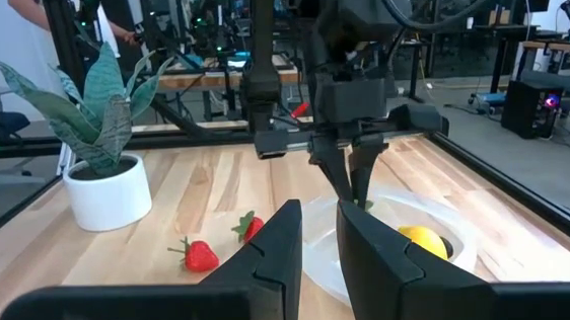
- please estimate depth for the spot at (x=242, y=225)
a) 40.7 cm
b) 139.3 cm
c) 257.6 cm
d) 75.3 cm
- a)
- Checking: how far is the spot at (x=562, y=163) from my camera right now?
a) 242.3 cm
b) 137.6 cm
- a)
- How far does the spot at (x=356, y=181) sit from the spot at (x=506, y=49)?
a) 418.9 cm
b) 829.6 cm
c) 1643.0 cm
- a)
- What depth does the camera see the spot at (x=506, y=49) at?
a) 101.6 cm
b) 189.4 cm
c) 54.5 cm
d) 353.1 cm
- d)
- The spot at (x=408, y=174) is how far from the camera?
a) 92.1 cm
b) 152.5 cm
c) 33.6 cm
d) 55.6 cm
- d)
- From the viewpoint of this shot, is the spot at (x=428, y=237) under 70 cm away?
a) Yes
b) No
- a)
